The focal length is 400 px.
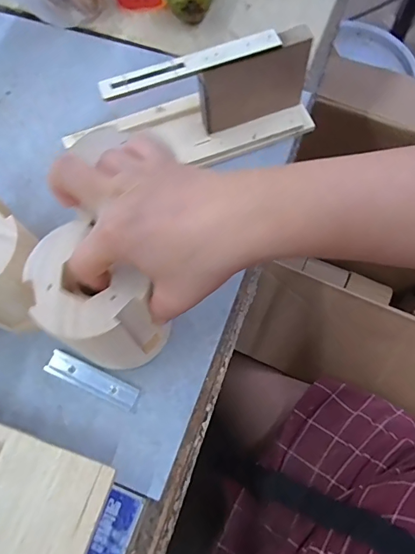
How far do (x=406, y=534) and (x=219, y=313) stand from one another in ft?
0.700

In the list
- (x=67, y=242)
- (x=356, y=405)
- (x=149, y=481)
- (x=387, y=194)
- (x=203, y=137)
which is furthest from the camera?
(x=356, y=405)

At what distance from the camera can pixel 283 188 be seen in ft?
0.630

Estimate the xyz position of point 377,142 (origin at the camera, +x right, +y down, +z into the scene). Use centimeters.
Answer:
(23.7, -18.7, 55.4)

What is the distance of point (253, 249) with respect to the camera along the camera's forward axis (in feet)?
0.648

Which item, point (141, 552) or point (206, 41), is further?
point (206, 41)

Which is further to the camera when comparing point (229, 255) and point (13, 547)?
point (13, 547)

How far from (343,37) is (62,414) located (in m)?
0.919

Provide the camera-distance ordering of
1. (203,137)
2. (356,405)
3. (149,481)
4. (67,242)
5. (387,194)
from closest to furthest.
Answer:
1. (387,194)
2. (67,242)
3. (149,481)
4. (203,137)
5. (356,405)

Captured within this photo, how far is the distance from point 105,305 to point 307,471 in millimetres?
289

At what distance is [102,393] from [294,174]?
8.99 inches

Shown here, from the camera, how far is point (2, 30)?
1.515 ft

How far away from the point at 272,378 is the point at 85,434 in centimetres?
25.5

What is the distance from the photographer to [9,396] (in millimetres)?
326

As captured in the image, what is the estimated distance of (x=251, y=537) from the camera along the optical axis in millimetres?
400

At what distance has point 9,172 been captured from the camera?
395 mm

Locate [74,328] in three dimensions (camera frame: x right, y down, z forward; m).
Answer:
(-0.077, 0.030, 0.232)

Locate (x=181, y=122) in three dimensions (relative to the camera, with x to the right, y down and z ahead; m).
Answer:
(-0.025, -0.150, 0.393)

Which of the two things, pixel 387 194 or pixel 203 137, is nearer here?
pixel 387 194

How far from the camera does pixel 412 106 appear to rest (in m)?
0.601

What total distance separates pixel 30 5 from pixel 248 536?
1.894ft

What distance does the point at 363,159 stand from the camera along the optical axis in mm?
204

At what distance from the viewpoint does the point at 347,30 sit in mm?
849
